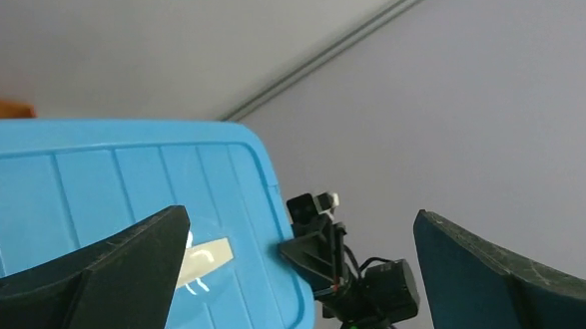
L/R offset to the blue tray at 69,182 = Left by 6 in
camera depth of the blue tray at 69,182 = 10 in
